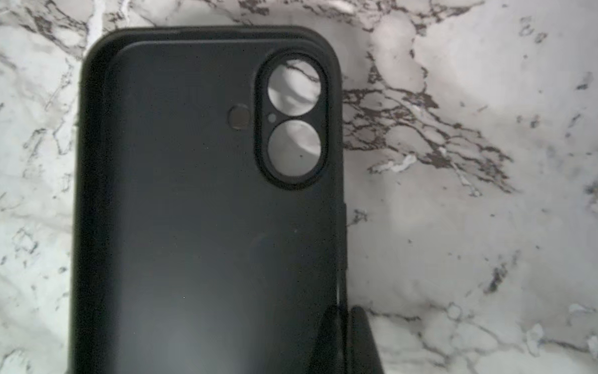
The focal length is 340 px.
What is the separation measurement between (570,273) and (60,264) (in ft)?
0.568

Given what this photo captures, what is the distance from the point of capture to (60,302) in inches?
5.41

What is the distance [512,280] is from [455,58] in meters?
0.071

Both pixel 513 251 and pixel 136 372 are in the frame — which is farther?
pixel 136 372

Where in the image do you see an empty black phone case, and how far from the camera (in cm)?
(203, 237), 12.3 cm

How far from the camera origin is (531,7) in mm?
92

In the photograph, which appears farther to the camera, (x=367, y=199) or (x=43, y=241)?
(x=43, y=241)

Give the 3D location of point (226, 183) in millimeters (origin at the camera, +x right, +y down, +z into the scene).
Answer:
(-23, -2, 119)

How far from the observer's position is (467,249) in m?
0.107

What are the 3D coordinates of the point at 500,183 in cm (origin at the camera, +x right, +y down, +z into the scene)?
(6.6, -0.1, 10.2)

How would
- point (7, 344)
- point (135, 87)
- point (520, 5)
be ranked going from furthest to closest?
point (7, 344) → point (135, 87) → point (520, 5)

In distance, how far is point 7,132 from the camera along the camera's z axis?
0.133 m

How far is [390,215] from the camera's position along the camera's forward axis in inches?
4.35

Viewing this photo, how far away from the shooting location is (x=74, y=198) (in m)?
0.125

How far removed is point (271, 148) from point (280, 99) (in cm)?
1.6

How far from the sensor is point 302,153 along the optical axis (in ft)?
0.372

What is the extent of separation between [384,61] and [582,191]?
0.075m

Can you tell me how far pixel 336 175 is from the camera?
110mm
